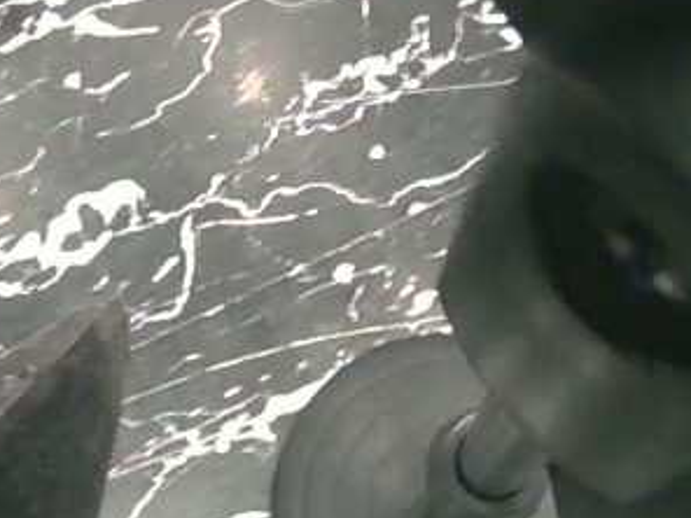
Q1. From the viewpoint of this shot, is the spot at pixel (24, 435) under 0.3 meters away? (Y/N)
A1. Y.

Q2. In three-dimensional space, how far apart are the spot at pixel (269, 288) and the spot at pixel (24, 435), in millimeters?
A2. My estimate is 227 millimeters.

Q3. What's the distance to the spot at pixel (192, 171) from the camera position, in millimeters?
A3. The depth is 346 millimeters.

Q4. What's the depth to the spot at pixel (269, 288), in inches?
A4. 13.0 inches or so.

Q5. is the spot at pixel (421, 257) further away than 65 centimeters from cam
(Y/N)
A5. N.

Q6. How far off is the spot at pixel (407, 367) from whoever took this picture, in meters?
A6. The spot at pixel (407, 367) sits about 0.316 meters away.

